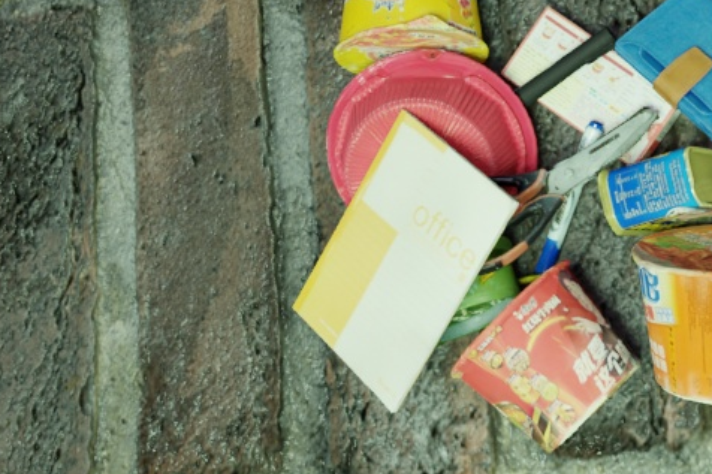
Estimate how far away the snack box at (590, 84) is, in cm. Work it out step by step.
Edge pixels: (523, 38), (662, 136)
True size: about 15.3 cm
Size in pixels = sqrt((662 - 523)^2 + (136 - 38)^2) = 170 px
Focal length: about 1370 px
Distance from the camera = focal length * true size / size in pixels = 1370 * 15.3 / 170 = 123.3 cm
